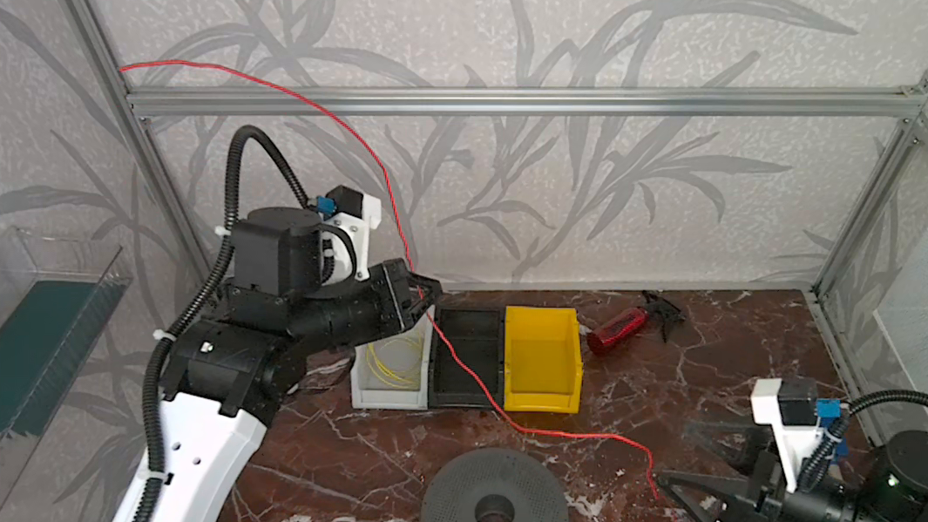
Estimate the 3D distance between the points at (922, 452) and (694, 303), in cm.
76.3
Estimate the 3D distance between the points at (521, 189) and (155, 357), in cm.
76.2
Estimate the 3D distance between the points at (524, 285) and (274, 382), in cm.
83.8
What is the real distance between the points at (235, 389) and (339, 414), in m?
0.616
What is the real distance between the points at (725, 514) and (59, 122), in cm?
94.1
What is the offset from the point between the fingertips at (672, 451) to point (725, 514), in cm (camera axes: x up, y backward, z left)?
-4.4, 6.2, -2.8
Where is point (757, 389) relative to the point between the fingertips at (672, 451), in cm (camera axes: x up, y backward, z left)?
6.5, 8.1, -4.8
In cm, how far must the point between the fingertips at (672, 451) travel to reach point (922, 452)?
20.2
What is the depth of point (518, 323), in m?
1.087
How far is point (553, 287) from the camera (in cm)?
125.5
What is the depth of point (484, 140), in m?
1.043
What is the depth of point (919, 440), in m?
0.490
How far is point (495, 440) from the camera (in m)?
1.024
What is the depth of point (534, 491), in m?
0.895
